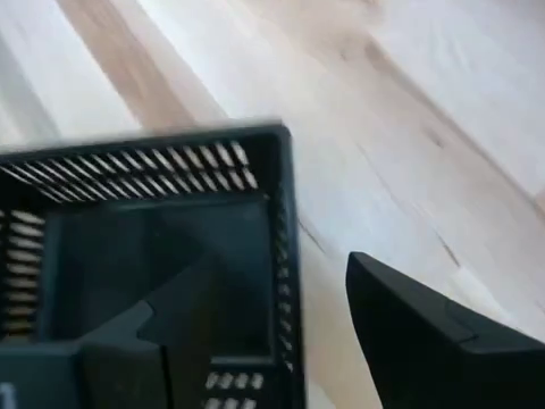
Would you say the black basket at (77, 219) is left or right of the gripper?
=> left
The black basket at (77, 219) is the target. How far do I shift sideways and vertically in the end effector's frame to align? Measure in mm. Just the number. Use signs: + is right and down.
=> (-109, 26)
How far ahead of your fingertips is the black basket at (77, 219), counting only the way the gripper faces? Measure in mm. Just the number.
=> 100
